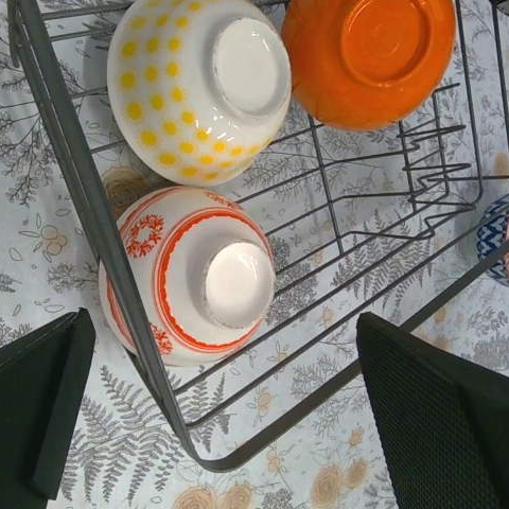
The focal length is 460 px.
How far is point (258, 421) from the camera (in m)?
0.37
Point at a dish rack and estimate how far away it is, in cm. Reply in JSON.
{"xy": [436, 174], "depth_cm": 45.3}
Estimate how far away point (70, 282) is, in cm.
27.7
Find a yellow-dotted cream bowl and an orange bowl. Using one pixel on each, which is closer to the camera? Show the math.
Yellow-dotted cream bowl: pixel (198, 74), depth ≈ 23.4 cm
Orange bowl: pixel (370, 47), depth ≈ 27.6 cm
Comparison: 23.4 < 27.6
Answer: yellow-dotted cream bowl
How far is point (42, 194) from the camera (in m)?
0.26
